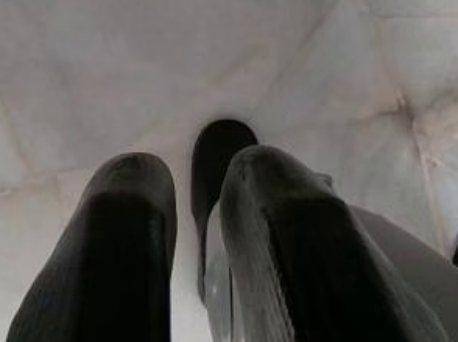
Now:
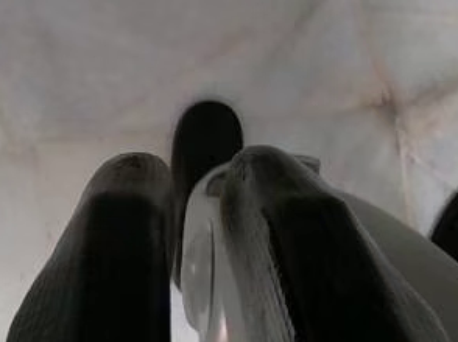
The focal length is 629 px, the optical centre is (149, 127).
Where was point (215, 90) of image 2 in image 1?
[229, 109]
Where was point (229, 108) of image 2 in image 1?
[244, 124]
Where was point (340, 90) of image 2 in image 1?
[354, 100]
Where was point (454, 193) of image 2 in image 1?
out of view
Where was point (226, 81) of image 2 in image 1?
[239, 99]
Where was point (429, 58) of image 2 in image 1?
[442, 61]
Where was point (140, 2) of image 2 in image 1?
[150, 27]
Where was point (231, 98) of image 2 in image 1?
[245, 115]
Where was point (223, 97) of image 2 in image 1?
[237, 114]
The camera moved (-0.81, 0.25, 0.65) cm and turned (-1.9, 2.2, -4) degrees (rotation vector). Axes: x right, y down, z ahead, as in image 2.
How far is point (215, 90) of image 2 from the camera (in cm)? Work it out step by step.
Match in image 1: (229, 109)
Lens distortion: small
Corrected for the turn = (229, 109) rotated by (1.9, -2.2, 4) degrees = (206, 93)
Disparity in x = 206 − 215 = -9 px, too small to triangulate
Depth by eye ≈ 65.0 cm
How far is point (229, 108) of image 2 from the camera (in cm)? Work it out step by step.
Match in image 1: (244, 124)
Lens distortion: small
Corrected for the turn = (244, 124) rotated by (1.9, -2.2, 4) degrees = (220, 109)
Disparity in x = 220 − 229 = -9 px, too small to triangulate
Depth by eye ≈ 65.1 cm
